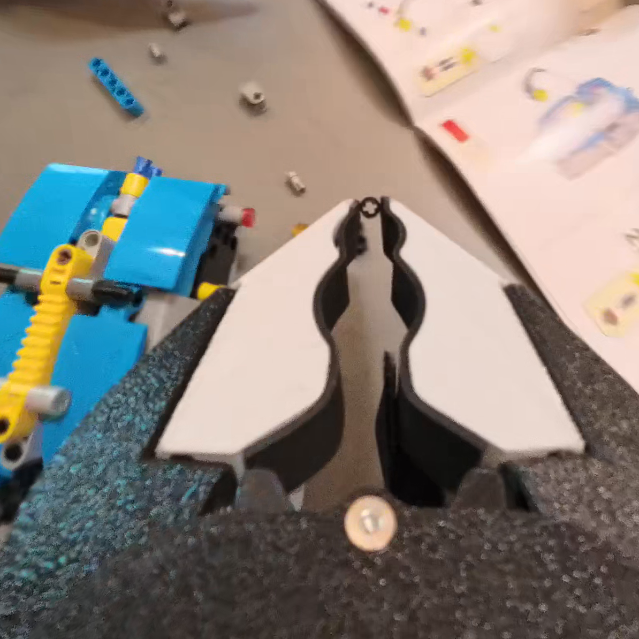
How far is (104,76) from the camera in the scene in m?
0.22

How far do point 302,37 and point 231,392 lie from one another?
8.34 inches

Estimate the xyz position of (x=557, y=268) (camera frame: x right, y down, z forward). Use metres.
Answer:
(0.101, -0.022, 0.168)

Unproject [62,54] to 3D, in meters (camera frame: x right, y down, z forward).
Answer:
(-0.139, -0.148, 0.236)

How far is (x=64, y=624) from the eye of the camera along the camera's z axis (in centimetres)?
5.4

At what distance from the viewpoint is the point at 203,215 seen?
0.15 meters

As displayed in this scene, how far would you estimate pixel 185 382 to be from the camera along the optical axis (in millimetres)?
80

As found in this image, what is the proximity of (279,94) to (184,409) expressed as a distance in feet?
0.61

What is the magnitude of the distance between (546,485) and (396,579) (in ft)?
0.08

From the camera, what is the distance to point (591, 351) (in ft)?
0.25

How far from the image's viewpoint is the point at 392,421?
18.0cm

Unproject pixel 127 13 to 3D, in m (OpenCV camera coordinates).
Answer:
(-0.107, -0.174, 0.233)

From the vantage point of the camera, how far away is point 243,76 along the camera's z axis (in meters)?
0.21

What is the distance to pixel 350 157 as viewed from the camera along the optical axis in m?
0.20

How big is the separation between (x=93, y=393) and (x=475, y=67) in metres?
0.20

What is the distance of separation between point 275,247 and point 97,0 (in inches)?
7.39

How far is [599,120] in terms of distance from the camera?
16.4 centimetres
